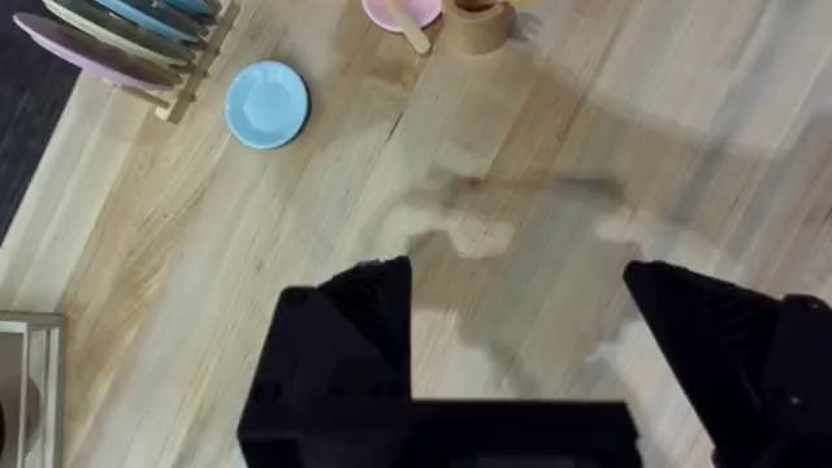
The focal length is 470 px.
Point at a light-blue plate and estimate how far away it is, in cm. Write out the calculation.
Location: (267, 98)
Edge pixels: (267, 61), (267, 148)
Apparent size = 148 - 61 = 87 px
True size ≈ 7.9 cm
Distance = focal length × true size / apparent size = 470 × 7.9 / 87 = 42.7 cm
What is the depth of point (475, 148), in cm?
40.4
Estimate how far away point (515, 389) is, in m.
0.393
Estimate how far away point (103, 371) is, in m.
0.456
